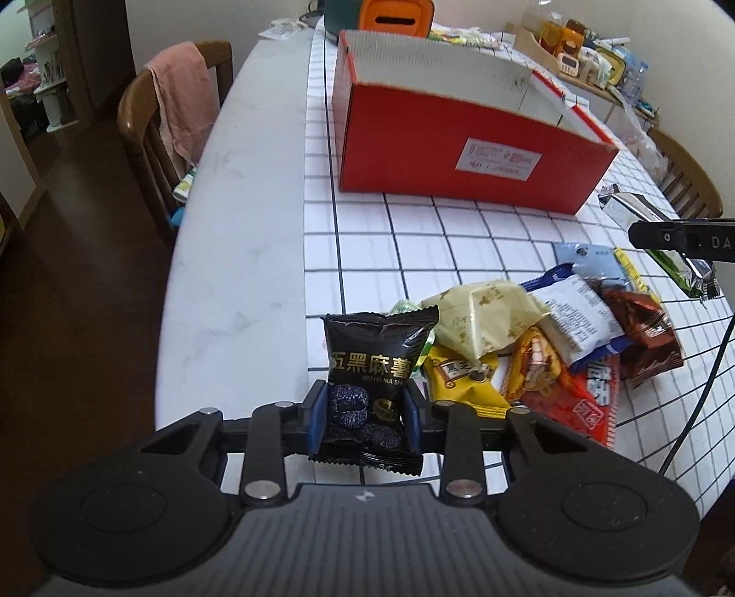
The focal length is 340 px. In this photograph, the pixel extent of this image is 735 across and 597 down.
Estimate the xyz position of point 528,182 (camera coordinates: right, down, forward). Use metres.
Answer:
(0.166, -0.124, 0.301)

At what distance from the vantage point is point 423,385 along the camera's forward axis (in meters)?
0.215

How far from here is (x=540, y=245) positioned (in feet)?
1.006

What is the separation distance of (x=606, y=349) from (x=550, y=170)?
0.188 m

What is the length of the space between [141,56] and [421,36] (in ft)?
2.979

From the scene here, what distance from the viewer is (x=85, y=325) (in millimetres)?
984

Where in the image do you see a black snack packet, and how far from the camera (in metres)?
[375, 367], 0.136 metres

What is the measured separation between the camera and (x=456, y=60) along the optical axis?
1.188 feet

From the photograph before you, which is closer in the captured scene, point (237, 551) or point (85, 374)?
point (237, 551)

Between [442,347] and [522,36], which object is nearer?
[442,347]

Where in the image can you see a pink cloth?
[179, 106]

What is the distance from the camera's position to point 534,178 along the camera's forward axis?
0.296m

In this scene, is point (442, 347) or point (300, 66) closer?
point (442, 347)

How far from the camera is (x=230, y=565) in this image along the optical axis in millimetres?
39

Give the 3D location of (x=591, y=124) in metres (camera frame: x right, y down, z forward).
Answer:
(0.258, -0.206, 0.285)

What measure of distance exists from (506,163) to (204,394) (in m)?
0.310

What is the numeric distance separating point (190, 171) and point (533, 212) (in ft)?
2.070

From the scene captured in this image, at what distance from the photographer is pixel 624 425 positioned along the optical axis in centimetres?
21.3

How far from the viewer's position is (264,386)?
0.204 meters
